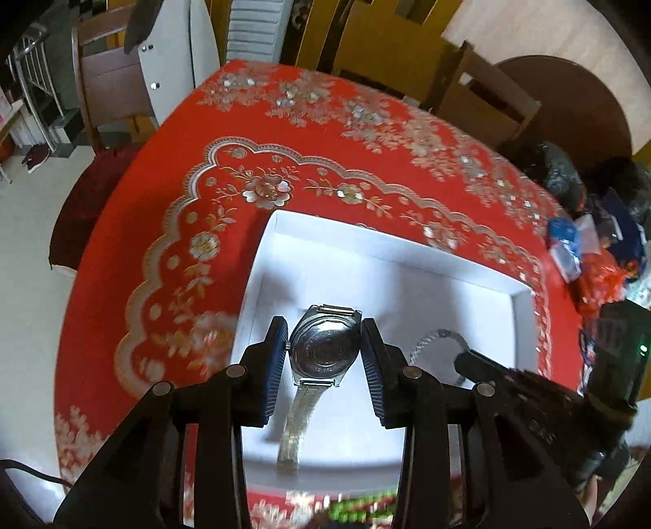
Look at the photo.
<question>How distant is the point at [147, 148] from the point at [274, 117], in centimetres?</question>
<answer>16.5 cm</answer>
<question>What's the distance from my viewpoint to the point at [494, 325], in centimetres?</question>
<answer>25.0 cm</answer>
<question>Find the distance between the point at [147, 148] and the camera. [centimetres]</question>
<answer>21.8 cm</answer>
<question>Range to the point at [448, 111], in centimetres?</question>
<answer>62.9 cm</answer>
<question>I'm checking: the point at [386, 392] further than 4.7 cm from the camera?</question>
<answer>Yes</answer>
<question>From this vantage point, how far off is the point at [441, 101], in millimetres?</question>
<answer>606 mm</answer>
